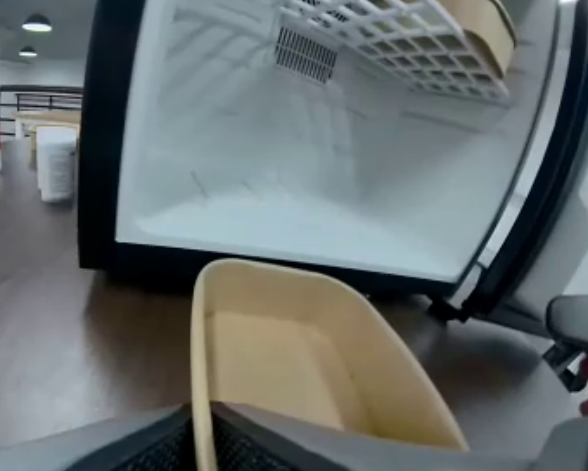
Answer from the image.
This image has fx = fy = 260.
Report the depth difference of the point at 230,262 with respect to the point at 130,440. A rough figure will do.
10 centimeters.

Report the depth difference of the point at 206,59 with respect to the point at 203,276. A rough figure will do.
14 centimeters.

Report the depth difference of the point at 230,61 with respect to the point at 95,312. A rough figure will do.
17 centimeters.

how far away is the point at 153,378 from the camera in this shot
A rough figure will do.
10 centimeters.

How far apart, point to point, are the point at 230,61 and the point at 203,276? A rough figure will do.
28 centimeters.

